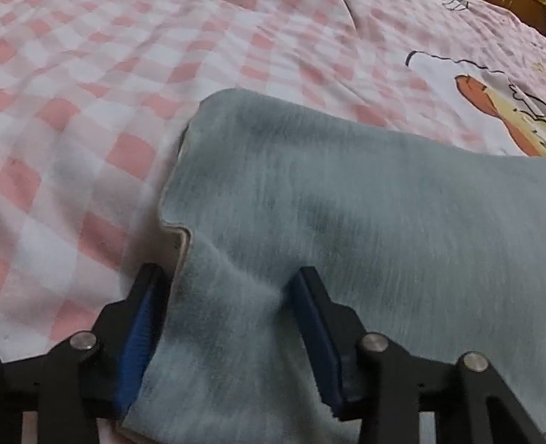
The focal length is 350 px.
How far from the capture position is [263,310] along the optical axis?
0.344 ft

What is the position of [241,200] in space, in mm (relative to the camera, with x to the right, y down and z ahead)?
(-11, -7, 119)

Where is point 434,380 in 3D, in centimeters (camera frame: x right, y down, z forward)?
(3.9, 3.8, 7.1)

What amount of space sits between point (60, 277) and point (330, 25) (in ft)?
1.121

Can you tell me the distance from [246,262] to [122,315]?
4.3 cm

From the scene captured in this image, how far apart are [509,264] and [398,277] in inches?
2.75

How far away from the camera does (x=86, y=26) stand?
185 mm

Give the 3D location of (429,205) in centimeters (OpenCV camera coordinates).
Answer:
(7.1, -0.6, 14.6)

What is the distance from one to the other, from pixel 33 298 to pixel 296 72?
201 millimetres

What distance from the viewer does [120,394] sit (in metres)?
0.064

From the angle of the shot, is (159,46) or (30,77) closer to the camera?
(30,77)

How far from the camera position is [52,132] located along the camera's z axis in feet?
0.351

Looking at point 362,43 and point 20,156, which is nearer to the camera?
point 20,156

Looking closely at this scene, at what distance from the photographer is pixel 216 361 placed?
9.5 centimetres

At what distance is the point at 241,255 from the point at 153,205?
0.033 meters

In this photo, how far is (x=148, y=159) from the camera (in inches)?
4.63

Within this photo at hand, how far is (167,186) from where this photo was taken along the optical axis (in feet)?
0.353

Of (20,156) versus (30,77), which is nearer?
(20,156)

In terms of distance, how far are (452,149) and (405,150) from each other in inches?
1.70

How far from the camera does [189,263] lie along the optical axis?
98 mm

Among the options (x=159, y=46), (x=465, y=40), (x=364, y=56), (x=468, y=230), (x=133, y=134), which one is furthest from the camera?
(x=465, y=40)

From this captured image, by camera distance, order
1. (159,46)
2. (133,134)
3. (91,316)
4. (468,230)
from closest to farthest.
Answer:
(91,316) → (133,134) → (468,230) → (159,46)

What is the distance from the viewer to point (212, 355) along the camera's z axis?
0.312ft
